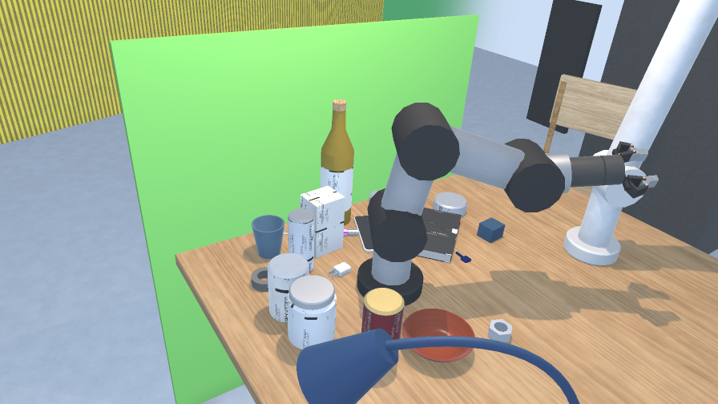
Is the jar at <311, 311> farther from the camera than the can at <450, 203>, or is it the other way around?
The can.
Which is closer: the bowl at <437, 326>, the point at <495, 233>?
The bowl at <437, 326>.
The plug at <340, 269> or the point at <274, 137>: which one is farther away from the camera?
The point at <274, 137>.
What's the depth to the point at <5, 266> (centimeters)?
Approximately 227.7cm.
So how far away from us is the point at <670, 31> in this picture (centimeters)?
Approximately 95.1cm.
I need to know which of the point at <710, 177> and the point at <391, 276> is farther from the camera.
The point at <710, 177>.
